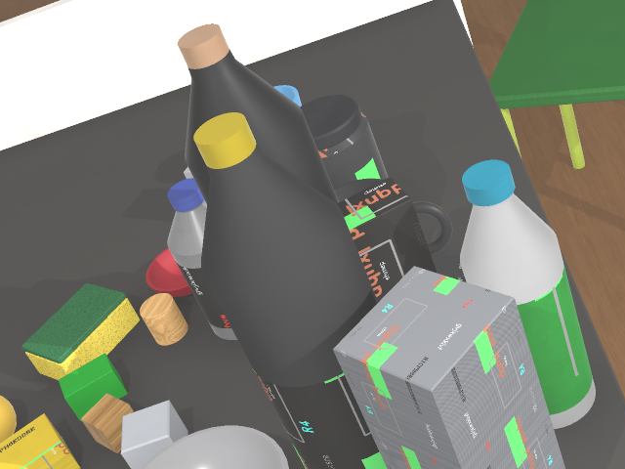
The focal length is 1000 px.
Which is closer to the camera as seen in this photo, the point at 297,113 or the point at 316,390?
the point at 316,390

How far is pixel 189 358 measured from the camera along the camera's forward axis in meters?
0.898

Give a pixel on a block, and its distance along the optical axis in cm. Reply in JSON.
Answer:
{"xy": [107, 421], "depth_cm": 81.8}

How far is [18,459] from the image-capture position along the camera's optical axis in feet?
2.663

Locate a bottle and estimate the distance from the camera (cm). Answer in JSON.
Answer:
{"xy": [535, 281], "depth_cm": 62.3}

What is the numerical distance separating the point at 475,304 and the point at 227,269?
0.136 metres

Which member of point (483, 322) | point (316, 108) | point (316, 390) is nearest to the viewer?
point (483, 322)

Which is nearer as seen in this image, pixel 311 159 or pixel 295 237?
pixel 295 237

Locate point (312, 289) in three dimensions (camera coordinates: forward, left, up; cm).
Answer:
(55.0, 0.0, -3.0)

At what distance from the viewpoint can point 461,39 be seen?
3.931ft

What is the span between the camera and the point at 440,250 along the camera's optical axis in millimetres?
896

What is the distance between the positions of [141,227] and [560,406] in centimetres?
57.0

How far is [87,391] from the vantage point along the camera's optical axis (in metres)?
0.868

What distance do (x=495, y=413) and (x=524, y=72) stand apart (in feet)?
4.864

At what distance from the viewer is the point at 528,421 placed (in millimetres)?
559

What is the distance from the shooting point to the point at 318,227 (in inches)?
21.66

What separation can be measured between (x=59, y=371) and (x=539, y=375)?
460 mm

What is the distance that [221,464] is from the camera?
762 millimetres

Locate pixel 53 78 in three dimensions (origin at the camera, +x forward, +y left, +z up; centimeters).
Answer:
(134.8, 35.1, 21.1)
